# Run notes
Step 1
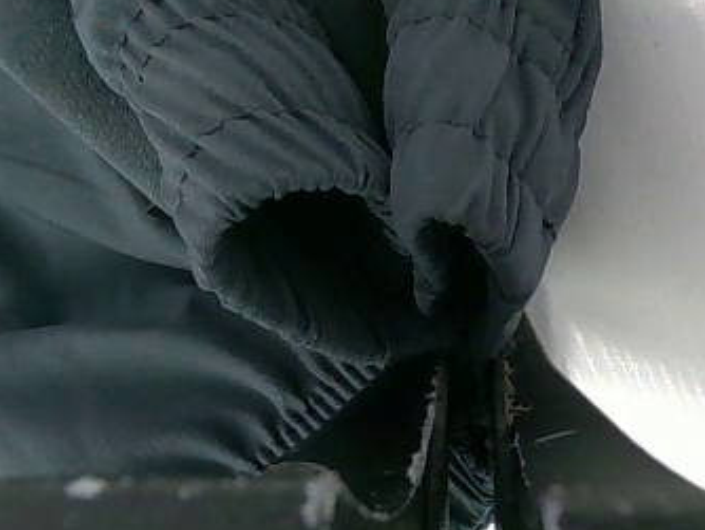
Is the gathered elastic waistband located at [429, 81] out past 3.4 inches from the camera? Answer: yes
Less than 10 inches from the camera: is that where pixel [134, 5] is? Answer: yes
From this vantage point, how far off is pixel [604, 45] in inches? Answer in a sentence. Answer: As far as I can tell, pixel [604, 45] is 5.3 inches from the camera.
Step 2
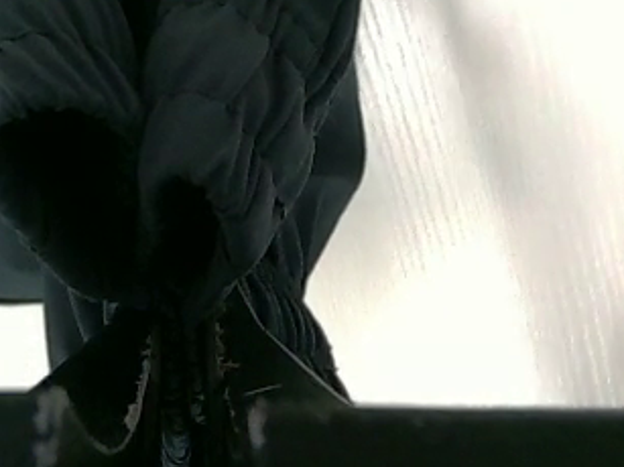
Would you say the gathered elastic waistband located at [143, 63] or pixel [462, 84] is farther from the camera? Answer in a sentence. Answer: Given the gathered elastic waistband located at [143, 63] and pixel [462, 84], the farther one from the lens is pixel [462, 84].
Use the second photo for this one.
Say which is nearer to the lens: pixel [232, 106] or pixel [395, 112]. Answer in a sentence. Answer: Comparing how far pixel [232, 106] and pixel [395, 112] are from the camera, the nearer is pixel [232, 106].
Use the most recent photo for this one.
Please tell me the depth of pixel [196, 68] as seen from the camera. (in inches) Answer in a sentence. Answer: The picture puts pixel [196, 68] at a depth of 4.7 inches.
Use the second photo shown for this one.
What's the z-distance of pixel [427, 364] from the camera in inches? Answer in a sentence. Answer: The camera is separated from pixel [427, 364] by 18.2 inches.
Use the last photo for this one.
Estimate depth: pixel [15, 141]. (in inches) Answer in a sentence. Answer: The depth of pixel [15, 141] is 5.2 inches.
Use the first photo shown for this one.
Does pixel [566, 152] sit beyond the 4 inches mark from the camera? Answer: yes
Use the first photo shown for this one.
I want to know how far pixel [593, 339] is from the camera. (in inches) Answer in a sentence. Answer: The picture puts pixel [593, 339] at a depth of 6.3 inches.
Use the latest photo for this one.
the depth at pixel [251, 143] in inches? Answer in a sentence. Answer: Pixel [251, 143] is at a depth of 4.9 inches.
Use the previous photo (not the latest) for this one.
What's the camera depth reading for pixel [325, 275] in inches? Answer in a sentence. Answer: Measured from the camera, pixel [325, 275] is 5.9 inches away.
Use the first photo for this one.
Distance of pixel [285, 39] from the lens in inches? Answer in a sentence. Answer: Pixel [285, 39] is at a depth of 5.6 inches.
